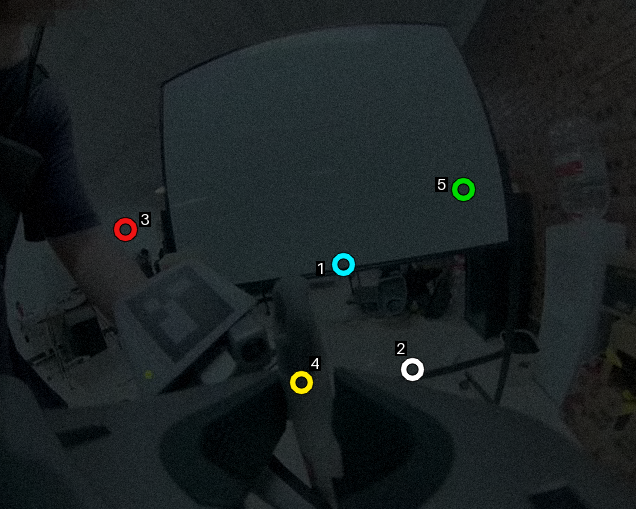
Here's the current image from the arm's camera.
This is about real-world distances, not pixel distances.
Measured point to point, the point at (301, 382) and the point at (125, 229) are 4.750 meters apart.
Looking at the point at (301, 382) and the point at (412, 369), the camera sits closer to the point at (301, 382).
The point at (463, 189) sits 0.567 meters from the camera.
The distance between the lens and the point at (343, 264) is 0.622 meters.
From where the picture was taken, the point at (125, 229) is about 3.080 meters away.
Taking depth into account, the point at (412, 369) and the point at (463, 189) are 1.147 meters apart.
